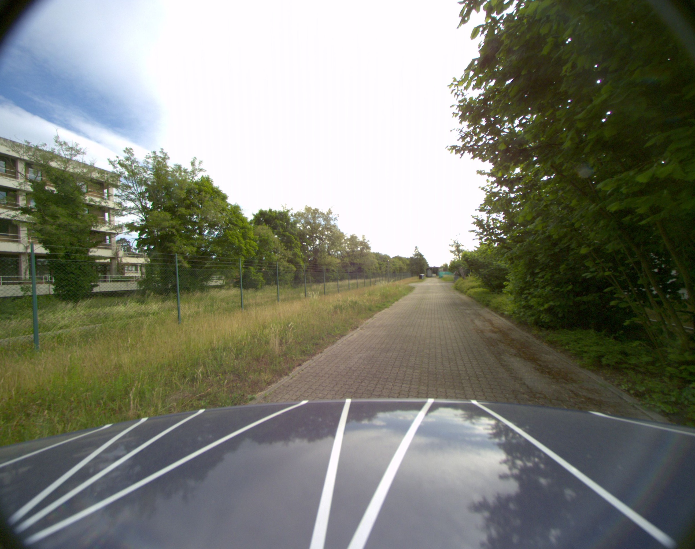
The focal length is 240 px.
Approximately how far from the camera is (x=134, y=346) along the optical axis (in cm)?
560

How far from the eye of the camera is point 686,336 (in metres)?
2.78

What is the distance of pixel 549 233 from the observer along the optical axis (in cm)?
385

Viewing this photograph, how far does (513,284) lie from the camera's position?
626cm

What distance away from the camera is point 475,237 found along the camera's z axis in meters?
7.51

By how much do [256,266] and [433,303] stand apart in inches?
844

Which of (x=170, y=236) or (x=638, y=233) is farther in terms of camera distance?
(x=170, y=236)

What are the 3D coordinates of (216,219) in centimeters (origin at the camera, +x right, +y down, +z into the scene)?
(-1125, -492, 2073)

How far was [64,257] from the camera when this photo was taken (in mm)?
15288

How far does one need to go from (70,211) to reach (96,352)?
1795 cm

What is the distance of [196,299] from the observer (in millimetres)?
16947

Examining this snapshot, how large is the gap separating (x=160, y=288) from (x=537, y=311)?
24.6 m

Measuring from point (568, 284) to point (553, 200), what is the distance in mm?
1910

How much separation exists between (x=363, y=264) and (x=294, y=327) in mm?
63770

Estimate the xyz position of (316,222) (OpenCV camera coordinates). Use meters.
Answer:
(-5.55, -9.33, 41.93)

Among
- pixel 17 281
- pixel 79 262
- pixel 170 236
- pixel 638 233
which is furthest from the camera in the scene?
pixel 17 281

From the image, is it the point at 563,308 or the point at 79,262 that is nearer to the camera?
the point at 563,308

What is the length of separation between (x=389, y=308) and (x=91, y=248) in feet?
67.2

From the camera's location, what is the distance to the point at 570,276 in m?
4.77

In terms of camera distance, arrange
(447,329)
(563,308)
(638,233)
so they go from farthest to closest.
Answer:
1. (447,329)
2. (563,308)
3. (638,233)

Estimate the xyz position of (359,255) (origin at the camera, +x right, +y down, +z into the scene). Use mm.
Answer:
(2666, -5438, 62360)

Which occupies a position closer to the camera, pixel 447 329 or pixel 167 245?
pixel 447 329

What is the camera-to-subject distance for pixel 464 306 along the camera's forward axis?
12157 millimetres
